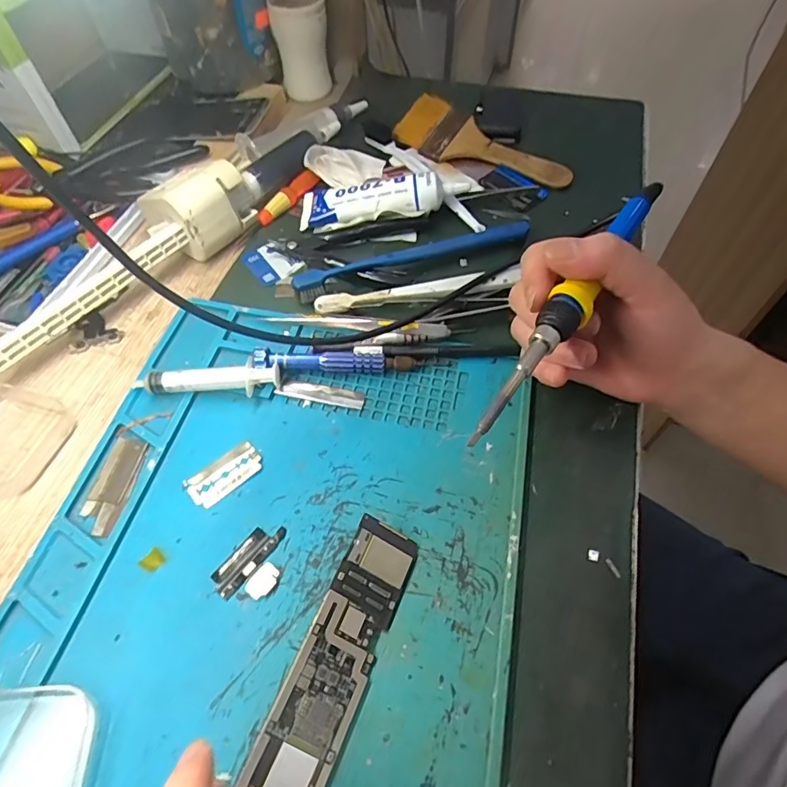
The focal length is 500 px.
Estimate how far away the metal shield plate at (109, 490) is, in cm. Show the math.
Edges: (137, 436), (89, 533)
True span across the line of sight ≈ 6.1 cm
Span in pixels = √((137 - 89)² + (533 - 436)²) = 108 px
Depth = focal length · true span / span in pixels = 500 · 6.1 / 108 = 28.2 cm
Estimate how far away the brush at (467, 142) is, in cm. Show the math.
Edges: (409, 108), (568, 186)
True span across the line of sight ≈ 16.1 cm
Span in pixels = √((568 - 409)² + (186 - 108)²) = 177 px
Depth = focal length · true span / span in pixels = 500 · 16.1 / 177 = 45.5 cm
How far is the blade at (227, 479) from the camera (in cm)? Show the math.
Edges: (190, 498), (260, 453)
True span across the line of sight ≈ 4.7 cm
Span in pixels = √((260 - 190)² + (498 - 453)²) = 83 px
Depth = focal length · true span / span in pixels = 500 · 4.7 / 83 = 28.3 cm
